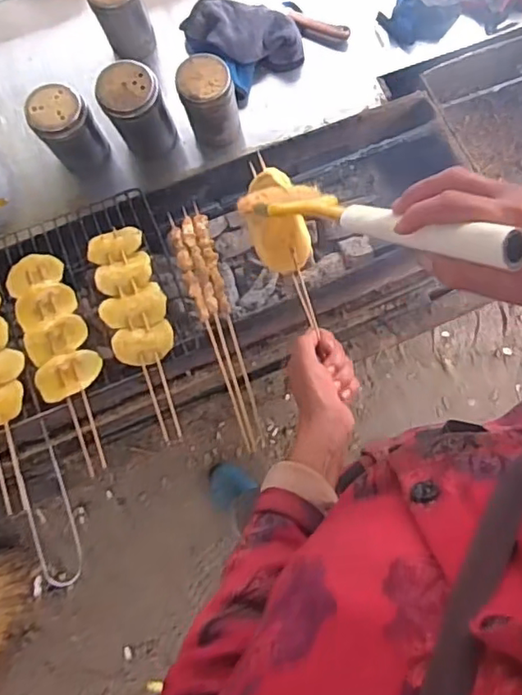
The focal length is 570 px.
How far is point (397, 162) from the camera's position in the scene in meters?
0.717

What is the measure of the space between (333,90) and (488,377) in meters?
0.921

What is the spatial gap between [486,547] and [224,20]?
68.1cm

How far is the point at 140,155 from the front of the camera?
0.735 metres

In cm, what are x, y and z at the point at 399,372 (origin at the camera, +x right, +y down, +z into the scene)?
(34.9, 5.8, 142.4)

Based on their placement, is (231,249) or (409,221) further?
(231,249)

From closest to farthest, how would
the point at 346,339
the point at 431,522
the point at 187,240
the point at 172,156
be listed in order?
the point at 431,522 → the point at 187,240 → the point at 172,156 → the point at 346,339

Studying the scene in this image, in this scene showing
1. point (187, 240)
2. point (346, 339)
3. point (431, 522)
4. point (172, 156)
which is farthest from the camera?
point (346, 339)

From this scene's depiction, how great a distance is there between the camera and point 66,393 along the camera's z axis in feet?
2.182

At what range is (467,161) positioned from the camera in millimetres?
665

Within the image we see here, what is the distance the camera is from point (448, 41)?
0.730 m

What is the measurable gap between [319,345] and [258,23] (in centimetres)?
43.6

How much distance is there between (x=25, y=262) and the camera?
664 mm

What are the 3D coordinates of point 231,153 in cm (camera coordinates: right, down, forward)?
(-3.9, -25.6, 72.1)

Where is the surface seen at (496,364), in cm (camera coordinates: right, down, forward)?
(59.3, 4.0, 139.6)

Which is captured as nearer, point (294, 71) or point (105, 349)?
point (105, 349)

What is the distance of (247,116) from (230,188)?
0.100 metres

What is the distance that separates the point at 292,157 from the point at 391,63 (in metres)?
0.213

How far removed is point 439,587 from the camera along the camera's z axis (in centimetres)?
28.6

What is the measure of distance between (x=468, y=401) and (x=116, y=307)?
102.4cm

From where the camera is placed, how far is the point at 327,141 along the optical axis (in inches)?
27.80

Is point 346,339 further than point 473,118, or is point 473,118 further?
point 346,339

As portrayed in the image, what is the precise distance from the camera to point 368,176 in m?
0.753
